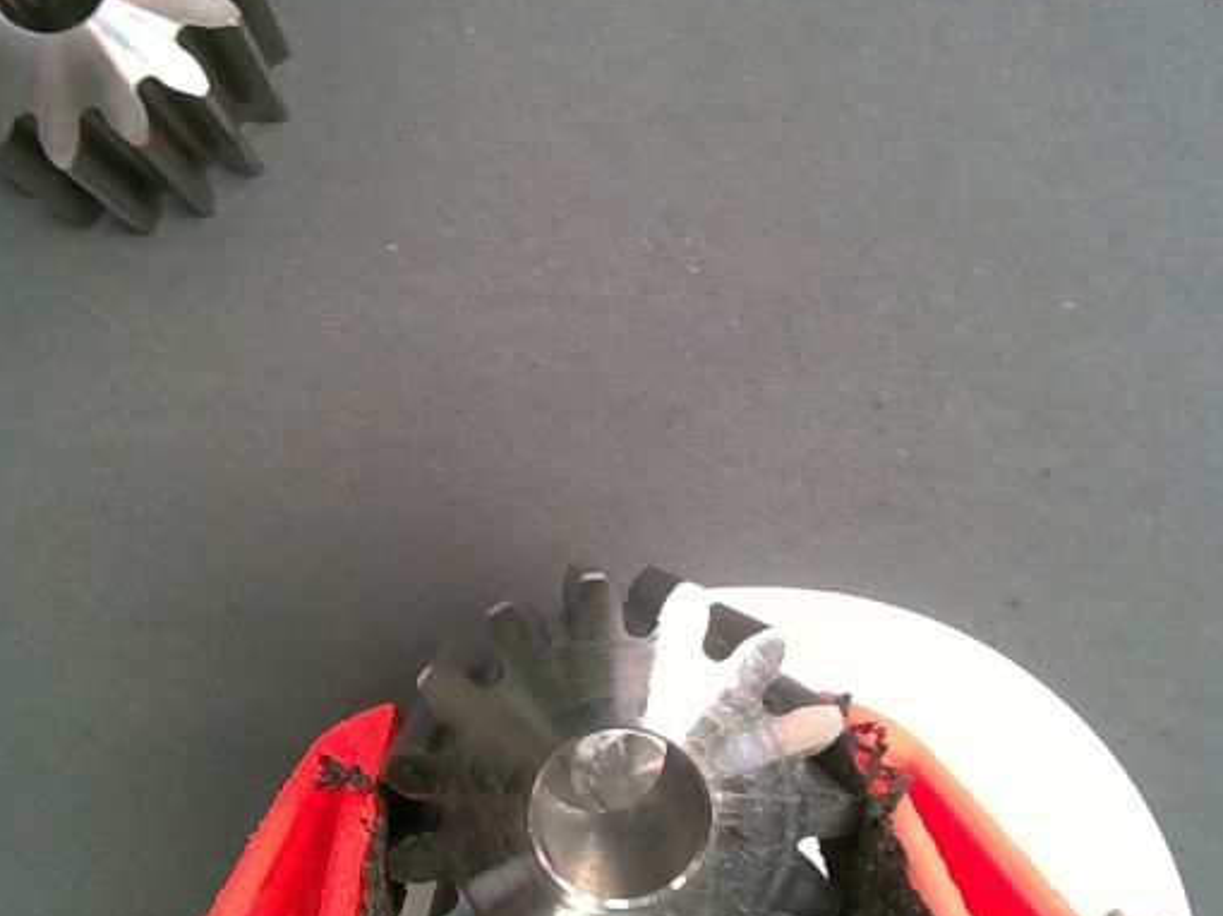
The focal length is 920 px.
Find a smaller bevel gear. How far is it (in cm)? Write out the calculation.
Position in the image: (547, 806)
Edge pixels: (404, 726), (833, 893)
Span in pixels = √((833 − 404)² + (893 − 726)²) = 460 px
Actual span ≈ 4.2 cm
Depth = focal length × actual span ÷ span in pixels = 920 × 4.2 ÷ 460 = 8.4 cm
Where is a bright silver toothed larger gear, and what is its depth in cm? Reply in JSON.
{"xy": [94, 61], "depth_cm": 11.4}
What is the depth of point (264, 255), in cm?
14.4
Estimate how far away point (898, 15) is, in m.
0.145
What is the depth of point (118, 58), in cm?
11.4
